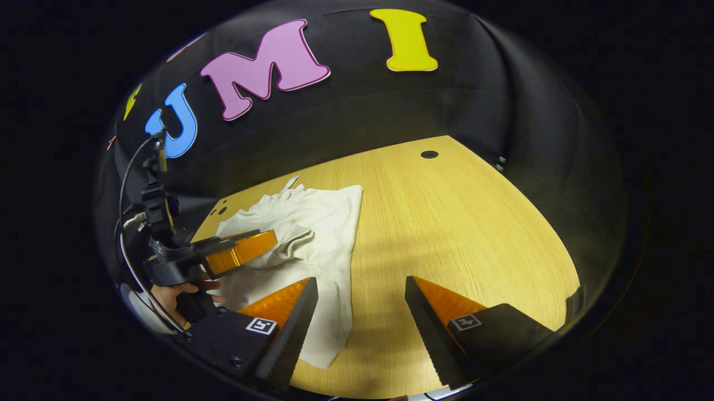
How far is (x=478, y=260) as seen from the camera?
216mm

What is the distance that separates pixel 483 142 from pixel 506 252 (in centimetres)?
54.2

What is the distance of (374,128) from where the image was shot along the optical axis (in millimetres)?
532

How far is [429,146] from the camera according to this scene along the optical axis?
0.55 meters

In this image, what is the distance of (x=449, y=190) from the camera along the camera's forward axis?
14.08 inches

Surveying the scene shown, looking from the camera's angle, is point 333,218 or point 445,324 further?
point 333,218

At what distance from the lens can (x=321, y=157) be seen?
2.027ft

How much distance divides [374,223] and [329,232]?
0.293 ft

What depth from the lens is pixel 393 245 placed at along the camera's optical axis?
292mm

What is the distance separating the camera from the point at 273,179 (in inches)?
26.73

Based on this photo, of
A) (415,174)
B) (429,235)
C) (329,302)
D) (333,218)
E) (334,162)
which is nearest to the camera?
(329,302)

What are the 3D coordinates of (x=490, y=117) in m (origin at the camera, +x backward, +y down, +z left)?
(-0.441, -0.359, -0.479)

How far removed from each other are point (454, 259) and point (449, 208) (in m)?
0.12

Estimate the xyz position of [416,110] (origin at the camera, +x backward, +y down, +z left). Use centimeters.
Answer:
(-47.8, -34.3, -18.7)

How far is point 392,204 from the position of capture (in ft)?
1.24

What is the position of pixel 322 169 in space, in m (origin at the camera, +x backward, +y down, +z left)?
(-0.614, -0.142, 0.127)

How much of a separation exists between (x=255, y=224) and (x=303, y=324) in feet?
1.50

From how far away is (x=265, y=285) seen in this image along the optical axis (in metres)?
0.27

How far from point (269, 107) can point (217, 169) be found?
1.272 ft

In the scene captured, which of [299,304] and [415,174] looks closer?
[299,304]

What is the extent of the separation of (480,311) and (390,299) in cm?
17.7

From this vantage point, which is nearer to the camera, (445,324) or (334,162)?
(445,324)

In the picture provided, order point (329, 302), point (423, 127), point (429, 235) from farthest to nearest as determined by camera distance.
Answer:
point (423, 127) → point (429, 235) → point (329, 302)
